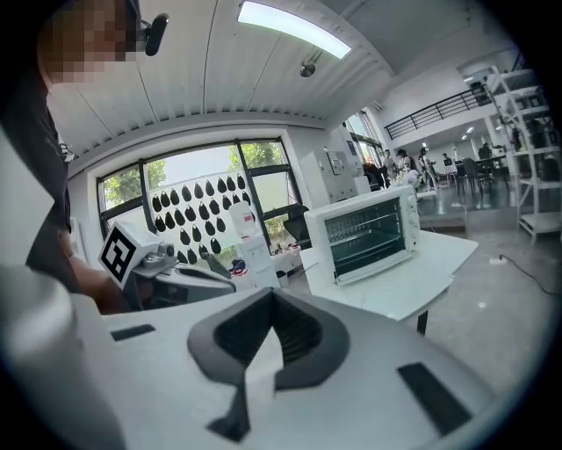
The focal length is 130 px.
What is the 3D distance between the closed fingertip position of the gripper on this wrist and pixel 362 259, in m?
0.476

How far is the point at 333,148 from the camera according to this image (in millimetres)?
2811

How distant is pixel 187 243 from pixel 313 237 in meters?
2.017

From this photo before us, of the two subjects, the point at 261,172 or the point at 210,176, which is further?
the point at 261,172

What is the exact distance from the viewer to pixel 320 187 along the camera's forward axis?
2079 mm

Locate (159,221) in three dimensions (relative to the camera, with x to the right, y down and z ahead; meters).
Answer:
(-1.772, -0.043, 1.673)

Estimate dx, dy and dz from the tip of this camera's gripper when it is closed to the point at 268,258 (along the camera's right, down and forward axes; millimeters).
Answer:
(-78, 398, 1615)

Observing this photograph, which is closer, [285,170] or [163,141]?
[163,141]

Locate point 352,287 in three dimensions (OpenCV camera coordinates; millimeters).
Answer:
(263, 213, 387)

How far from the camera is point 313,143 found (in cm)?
255.0

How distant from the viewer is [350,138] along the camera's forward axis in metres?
3.221

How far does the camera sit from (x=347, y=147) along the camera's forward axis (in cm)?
306.9

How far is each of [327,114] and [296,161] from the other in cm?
157.0

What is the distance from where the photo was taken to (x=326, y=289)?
1.443ft

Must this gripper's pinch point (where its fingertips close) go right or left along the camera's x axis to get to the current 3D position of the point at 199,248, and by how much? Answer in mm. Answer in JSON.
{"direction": "left", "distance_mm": 1170}

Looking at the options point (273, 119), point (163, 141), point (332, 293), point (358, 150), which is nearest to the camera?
point (332, 293)

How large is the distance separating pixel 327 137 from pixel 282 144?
4.084ft

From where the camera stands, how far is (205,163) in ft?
6.556

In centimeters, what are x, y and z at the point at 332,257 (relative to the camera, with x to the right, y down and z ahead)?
(19.9, 11.2, 43.2)

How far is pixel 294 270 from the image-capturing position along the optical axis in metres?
2.103

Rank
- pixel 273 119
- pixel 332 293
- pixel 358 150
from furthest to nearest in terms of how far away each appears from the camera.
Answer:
pixel 358 150 > pixel 273 119 > pixel 332 293

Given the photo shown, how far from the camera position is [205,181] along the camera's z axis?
2.000 meters

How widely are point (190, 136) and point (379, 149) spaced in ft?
21.566

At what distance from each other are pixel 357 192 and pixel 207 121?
2905 mm

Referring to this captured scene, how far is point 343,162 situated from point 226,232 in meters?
2.501

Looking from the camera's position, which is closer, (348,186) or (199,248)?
(199,248)

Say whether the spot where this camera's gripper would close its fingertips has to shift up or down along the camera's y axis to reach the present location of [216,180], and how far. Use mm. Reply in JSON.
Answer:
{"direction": "up", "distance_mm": 792}
